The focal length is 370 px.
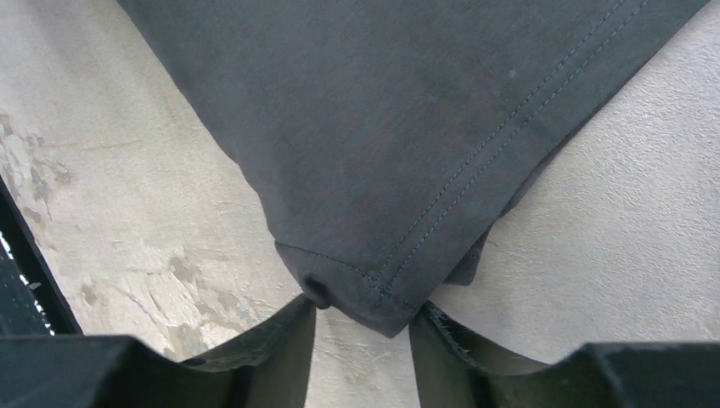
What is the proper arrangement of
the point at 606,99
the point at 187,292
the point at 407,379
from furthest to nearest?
the point at 187,292
the point at 407,379
the point at 606,99

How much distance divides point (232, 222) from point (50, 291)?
16.1 centimetres

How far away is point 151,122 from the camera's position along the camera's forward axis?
171mm

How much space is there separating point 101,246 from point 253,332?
0.164m

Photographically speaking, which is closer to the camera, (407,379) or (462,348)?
(462,348)

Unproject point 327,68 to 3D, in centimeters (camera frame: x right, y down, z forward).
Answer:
(-1.4, -4.8, 12.7)

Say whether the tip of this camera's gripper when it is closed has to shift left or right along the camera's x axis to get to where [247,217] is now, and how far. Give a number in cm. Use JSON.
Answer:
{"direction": "left", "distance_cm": 5.2}

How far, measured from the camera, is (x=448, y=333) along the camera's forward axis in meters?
0.094

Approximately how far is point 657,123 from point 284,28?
0.410 feet

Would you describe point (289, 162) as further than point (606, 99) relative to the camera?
Yes

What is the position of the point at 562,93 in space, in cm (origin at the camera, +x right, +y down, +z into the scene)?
(6.0, -3.5, 11.1)

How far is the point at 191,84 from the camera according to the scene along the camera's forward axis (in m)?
0.144

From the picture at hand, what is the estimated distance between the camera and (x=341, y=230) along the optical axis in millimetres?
133

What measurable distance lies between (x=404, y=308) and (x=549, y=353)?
2.46 inches

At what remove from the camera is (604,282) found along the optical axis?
0.420 ft

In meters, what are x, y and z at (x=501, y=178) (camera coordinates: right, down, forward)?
(0.043, -0.010, 0.118)

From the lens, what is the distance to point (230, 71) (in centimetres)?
13.7

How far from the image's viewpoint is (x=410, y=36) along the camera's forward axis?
11.8 centimetres

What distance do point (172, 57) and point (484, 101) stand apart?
4.73 inches

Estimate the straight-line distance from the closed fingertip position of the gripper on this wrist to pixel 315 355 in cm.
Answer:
5.2

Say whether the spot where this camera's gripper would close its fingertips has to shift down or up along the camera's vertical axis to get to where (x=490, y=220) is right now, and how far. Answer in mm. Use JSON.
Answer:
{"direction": "up", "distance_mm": 32}

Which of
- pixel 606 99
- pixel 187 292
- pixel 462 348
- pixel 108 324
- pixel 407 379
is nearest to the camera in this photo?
pixel 462 348

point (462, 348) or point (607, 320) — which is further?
point (607, 320)

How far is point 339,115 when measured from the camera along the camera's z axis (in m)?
0.129

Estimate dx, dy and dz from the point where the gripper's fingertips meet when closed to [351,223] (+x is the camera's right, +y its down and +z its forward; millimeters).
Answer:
(-3, -30, -14)

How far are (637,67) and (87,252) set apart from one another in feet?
0.889

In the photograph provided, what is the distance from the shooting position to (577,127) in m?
0.115
